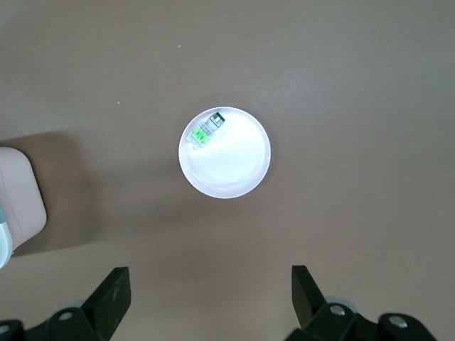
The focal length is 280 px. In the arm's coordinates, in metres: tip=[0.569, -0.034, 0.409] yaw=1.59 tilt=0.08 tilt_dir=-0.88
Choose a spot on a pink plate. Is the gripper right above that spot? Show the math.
Pink plate: at (234, 166)
Spot straight below the gripper: (234, 167)
Gap right in the picture ≈ 0.000 m
Gap up in the picture ≈ 0.002 m
Picture right, in the arm's axes = (cos(yaw), sin(yaw)) = (cos(1.59), sin(1.59)) = (-0.019, 1.000)
Picture up, in the arm's axes = (-sin(yaw), cos(yaw)) = (-1.000, -0.019)
Move = gap right × picture right + gap up × picture up = 0.000 × (-0.019, 1.000) + 0.002 × (-1.000, -0.019) = (-0.002, 0.000) m
Goal = tip + move = (0.569, -0.034) + (-0.002, 0.000) = (0.567, -0.034) m
Length of the move = √((-0.002)² + 0.000²) = 0.002 m
Lined up (within 0.02 m)? 0.002 < 0.02, so yes
